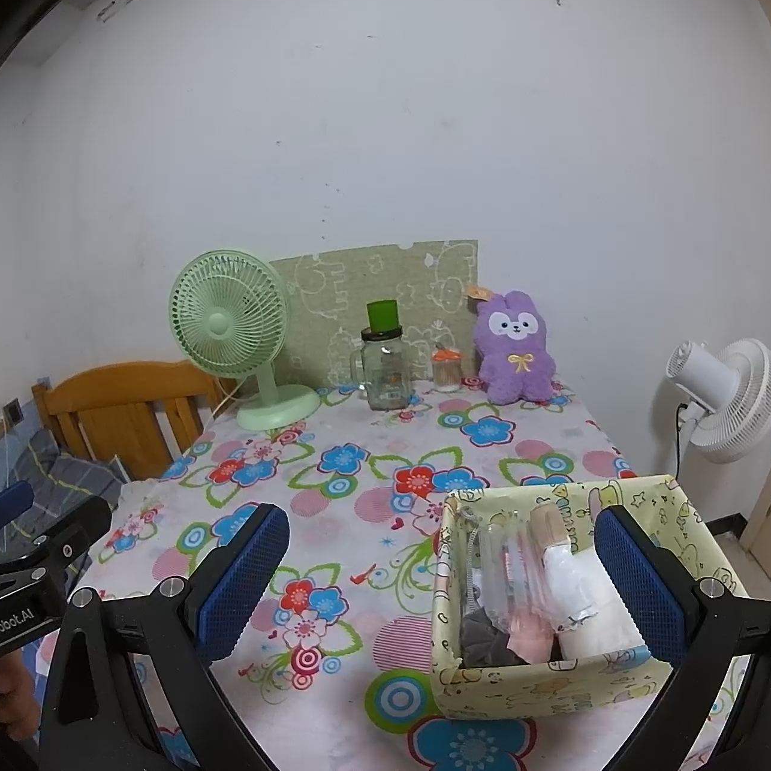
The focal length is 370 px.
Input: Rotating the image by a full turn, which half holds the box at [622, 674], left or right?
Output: Right.
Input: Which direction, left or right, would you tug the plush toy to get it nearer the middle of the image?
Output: Left.
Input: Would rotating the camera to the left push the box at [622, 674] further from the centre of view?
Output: Yes.
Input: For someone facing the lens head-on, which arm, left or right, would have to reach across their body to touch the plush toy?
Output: Right.
